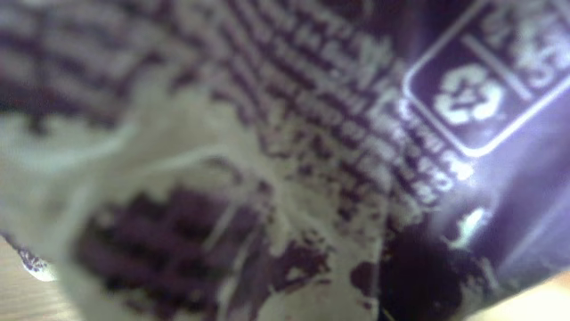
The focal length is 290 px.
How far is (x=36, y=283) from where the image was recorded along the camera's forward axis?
0.199 m

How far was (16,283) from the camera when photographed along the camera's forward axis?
0.194 meters

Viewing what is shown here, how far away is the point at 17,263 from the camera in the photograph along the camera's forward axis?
0.630 feet

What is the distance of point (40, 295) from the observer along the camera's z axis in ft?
0.660
